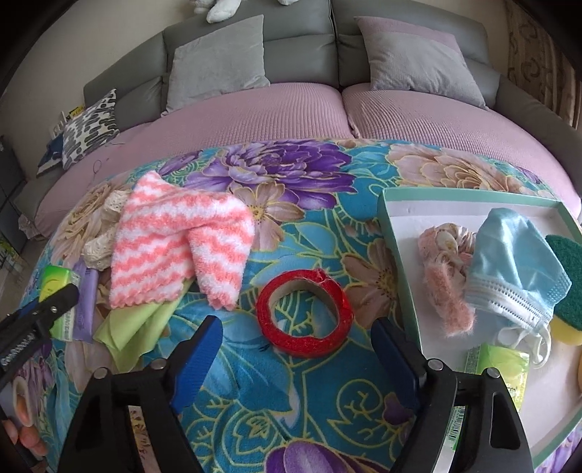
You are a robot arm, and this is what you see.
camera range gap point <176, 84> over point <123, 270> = 45.4 centimetres
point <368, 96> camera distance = 49.2 centimetres
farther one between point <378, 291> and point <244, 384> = point <378, 291>
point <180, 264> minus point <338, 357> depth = 3.9 centimetres
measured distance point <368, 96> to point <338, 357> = 61.4 centimetres
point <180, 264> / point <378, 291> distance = 14.4 centimetres
